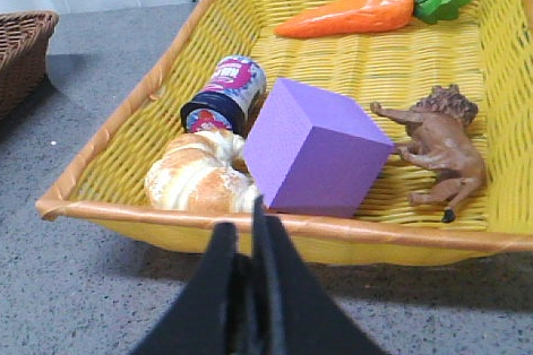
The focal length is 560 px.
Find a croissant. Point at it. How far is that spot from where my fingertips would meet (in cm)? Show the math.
Where the fingertips would meet: at (253, 262), depth: about 11.7 cm
Croissant: at (195, 176), depth: about 33.8 cm
Ahead = object depth - fingertip depth = 33.8 - 11.7 = 22.1 cm
Right of the fingertips: about -2.9 cm
Down from the fingertips: about 0.9 cm
Distance = sqrt(ahead^2 + right^2 + down^2) = sqrt(22.1^2 + (-2.9)^2 + 0.9^2) = 22.3 cm
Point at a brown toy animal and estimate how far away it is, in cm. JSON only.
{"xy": [439, 146], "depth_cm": 35.3}
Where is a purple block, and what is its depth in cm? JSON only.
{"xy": [316, 152], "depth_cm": 31.0}
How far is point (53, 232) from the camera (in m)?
0.41
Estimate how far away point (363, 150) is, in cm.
31.9
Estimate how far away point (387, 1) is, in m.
0.52
